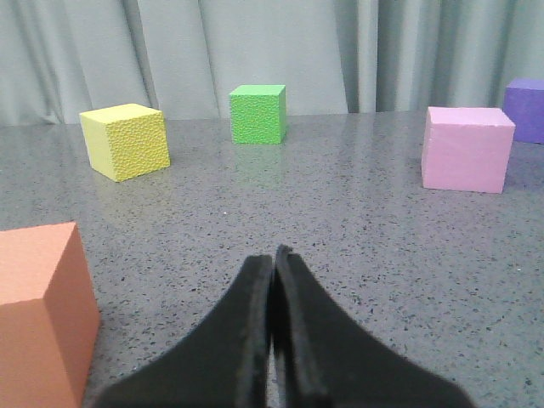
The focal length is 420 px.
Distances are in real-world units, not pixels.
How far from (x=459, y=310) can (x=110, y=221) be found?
0.849ft

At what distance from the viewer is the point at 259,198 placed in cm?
36.5

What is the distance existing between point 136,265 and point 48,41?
45.4 centimetres

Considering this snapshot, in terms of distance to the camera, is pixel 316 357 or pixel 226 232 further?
pixel 226 232

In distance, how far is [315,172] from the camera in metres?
0.41

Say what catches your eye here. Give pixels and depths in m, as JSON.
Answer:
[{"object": "orange cube", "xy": [38, 315], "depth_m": 0.154}, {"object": "pebbled yellow cube", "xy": [127, 140], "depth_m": 0.405}, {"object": "smooth pink cube", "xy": [467, 149], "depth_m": 0.347}, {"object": "green cube", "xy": [257, 113], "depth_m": 0.492}]

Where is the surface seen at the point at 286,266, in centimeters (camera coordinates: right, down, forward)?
(0.4, 2.1, 10.8)

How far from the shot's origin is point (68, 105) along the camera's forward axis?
2.038ft

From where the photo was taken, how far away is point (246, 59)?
0.60 metres

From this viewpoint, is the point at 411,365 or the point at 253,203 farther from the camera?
the point at 253,203

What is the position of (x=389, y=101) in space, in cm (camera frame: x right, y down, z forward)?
(18.2, -13.0, 65.0)

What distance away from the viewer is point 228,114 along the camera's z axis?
0.63 meters

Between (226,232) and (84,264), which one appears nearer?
(84,264)

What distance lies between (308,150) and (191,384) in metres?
0.43

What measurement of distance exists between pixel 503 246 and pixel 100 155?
36.2cm

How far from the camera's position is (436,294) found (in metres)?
0.24

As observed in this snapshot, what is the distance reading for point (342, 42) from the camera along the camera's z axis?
60.7 centimetres

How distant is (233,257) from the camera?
28.0 centimetres
